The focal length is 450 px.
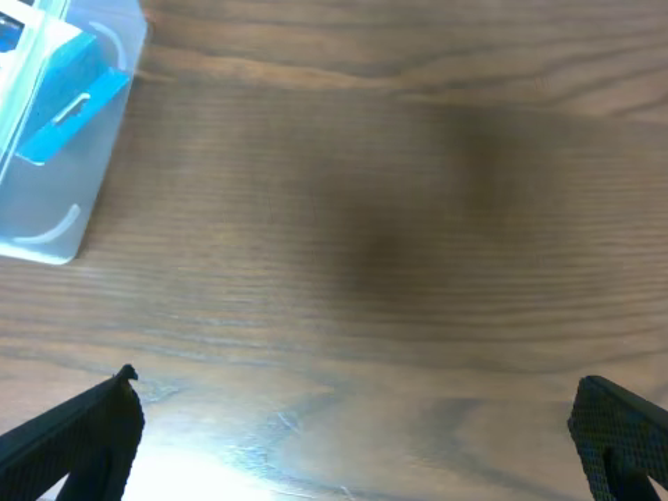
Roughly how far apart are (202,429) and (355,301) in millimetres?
104

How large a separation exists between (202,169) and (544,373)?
0.750 ft

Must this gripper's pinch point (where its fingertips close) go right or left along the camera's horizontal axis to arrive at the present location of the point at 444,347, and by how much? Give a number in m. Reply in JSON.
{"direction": "right", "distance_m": 0.058}

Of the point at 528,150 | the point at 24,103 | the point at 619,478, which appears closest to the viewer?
the point at 619,478

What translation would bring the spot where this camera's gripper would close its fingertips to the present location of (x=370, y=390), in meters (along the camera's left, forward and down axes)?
(-0.016, 0.148, 0.041)

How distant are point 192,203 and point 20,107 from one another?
99 millimetres

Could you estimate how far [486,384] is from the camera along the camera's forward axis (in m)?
0.245

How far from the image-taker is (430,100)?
28.5 centimetres

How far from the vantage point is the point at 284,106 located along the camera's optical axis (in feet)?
0.921

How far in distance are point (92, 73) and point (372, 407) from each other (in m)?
0.242

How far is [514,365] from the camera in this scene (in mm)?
248

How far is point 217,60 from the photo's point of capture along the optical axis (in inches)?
11.28

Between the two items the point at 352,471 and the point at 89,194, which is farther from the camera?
the point at 89,194

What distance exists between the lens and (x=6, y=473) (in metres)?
0.064

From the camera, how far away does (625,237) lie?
0.267 m

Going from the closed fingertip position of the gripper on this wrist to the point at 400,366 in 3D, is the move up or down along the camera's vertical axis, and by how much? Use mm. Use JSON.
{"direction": "down", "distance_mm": 29}

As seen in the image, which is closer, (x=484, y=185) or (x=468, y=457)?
(x=468, y=457)

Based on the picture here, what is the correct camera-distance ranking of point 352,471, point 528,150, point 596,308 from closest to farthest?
point 352,471 < point 596,308 < point 528,150

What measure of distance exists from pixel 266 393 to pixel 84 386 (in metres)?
0.095

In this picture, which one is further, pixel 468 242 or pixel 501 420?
pixel 468 242

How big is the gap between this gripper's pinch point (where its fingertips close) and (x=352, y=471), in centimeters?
16.0

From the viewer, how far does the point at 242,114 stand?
278 mm

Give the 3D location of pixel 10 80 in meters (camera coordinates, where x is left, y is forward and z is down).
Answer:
(0.124, 0.177, -0.065)

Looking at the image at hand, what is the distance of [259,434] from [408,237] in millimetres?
135

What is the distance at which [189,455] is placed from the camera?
0.233 meters

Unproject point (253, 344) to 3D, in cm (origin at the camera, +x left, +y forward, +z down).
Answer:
(4.3, 24.7, 5.1)

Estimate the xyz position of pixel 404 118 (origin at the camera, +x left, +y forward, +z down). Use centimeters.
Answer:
(-4.4, 28.1, -8.2)
